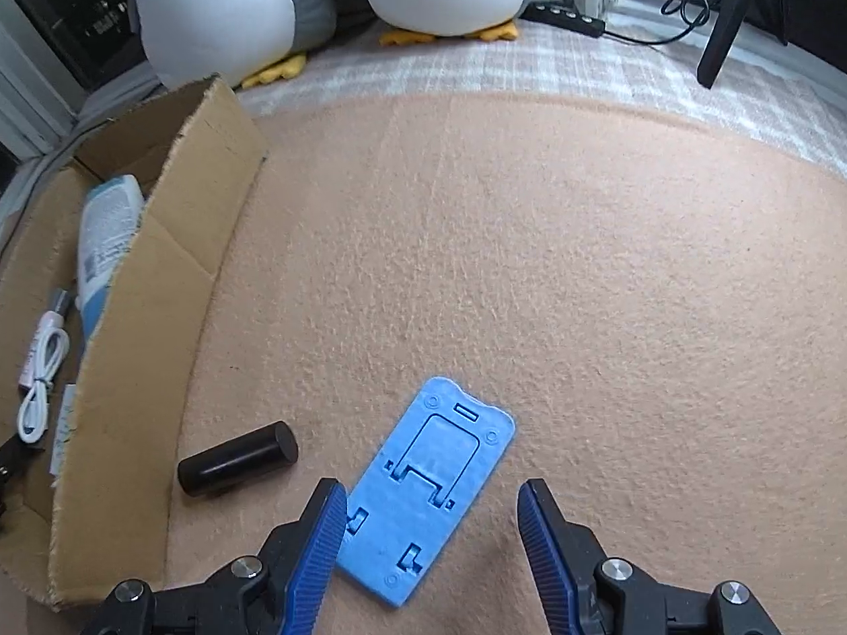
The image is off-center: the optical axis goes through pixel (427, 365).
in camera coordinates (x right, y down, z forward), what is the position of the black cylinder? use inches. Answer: (-2.8, 1.2, 5.6)
